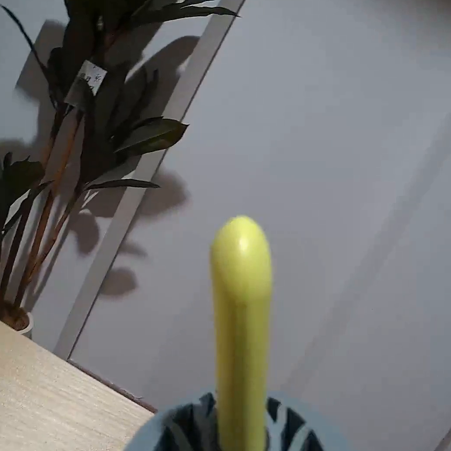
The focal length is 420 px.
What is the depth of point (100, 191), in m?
1.319
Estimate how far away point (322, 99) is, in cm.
137.8
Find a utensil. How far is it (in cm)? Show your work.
Position in the image: (240, 323)
Endpoints: (215, 358), (268, 356)
Apparent size = √((268 - 215)² + (358 - 356)²) = 53 px
Physical size ≈ 1.0 cm
Depth = focal length · physical size / apparent size = 420 · 1.0 / 53 = 7.9 cm
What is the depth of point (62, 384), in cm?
37.1
